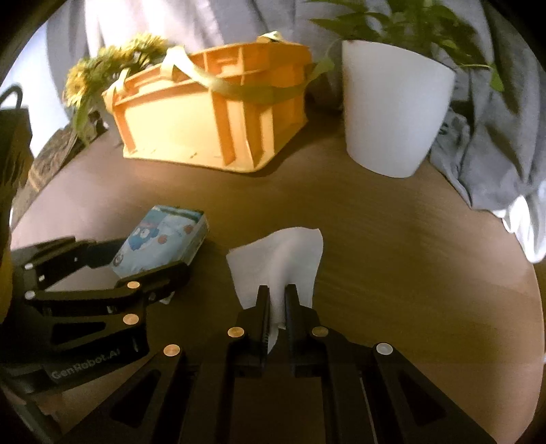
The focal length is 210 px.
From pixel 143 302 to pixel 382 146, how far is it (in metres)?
0.253

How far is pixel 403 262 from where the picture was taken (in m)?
0.149

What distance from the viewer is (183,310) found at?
131mm

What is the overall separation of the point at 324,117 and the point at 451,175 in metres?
0.247

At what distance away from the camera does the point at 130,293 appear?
0.255 feet

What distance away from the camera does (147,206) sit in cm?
20.3

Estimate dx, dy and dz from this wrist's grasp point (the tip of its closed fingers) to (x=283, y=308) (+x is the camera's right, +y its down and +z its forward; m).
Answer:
(0.003, 0.005, -0.014)

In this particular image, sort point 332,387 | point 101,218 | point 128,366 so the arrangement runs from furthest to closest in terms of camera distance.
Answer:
point 101,218
point 128,366
point 332,387

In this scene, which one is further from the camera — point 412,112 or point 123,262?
point 412,112

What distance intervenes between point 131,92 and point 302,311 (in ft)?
1.029

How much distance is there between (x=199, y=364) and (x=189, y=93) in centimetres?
23.0

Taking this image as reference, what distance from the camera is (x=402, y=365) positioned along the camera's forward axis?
52 mm

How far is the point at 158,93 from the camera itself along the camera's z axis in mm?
177

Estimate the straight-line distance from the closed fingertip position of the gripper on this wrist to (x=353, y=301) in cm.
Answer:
5.2

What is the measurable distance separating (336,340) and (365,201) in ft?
0.522

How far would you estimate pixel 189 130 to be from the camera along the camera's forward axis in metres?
0.214

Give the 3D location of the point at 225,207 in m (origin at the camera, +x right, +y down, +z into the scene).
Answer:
(-0.048, -0.026, 0.195)

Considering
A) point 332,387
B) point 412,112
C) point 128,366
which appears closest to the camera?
point 332,387

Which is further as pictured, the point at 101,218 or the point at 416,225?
the point at 101,218

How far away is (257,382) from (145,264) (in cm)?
10.3

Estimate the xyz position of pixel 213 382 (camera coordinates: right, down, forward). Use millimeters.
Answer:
(-18, 43, 49)

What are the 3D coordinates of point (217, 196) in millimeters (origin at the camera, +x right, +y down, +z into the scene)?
(-59, -38, 205)

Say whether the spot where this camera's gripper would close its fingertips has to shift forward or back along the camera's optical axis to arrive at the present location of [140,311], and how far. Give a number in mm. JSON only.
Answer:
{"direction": "back", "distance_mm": 56}

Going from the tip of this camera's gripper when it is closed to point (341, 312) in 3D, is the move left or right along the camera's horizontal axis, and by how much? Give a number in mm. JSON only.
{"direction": "right", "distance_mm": 42}

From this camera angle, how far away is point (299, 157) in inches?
9.75

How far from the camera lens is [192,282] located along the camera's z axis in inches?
5.70
